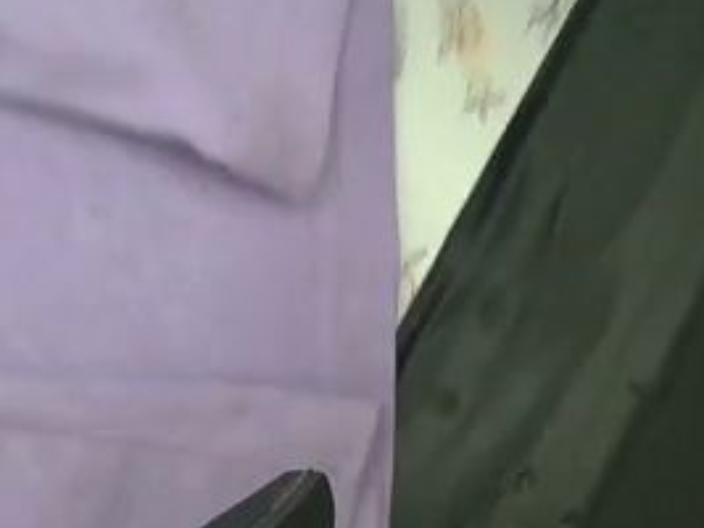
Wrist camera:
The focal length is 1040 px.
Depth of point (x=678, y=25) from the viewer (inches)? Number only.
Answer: 10.4
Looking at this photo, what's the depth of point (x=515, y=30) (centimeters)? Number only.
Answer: 25.6
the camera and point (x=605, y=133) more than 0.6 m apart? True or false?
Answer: false
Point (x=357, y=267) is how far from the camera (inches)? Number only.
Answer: 9.7
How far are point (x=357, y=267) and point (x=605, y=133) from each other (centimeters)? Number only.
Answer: 7.3
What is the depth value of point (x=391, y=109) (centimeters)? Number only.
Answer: 24.9
